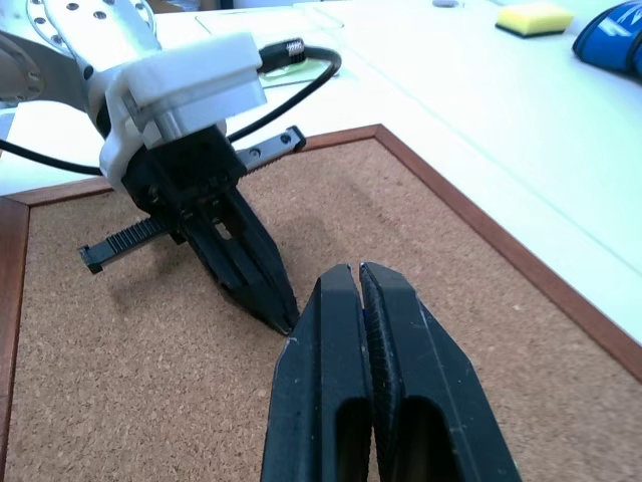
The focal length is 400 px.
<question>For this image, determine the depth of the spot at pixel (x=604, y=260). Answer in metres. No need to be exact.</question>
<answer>Somewhere near 0.25 m.</answer>
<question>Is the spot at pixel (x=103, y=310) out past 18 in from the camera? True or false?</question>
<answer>false</answer>
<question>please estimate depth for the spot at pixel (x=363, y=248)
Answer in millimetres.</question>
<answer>Close to 238 mm.</answer>
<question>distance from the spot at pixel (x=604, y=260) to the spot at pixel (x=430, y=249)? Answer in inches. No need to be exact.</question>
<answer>My estimate is 5 in.</answer>
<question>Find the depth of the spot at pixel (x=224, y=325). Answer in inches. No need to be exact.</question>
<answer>Roughly 8 in from the viewpoint.</answer>
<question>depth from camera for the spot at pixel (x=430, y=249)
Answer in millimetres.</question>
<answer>The spot at pixel (x=430, y=249) sits about 240 mm away.</answer>
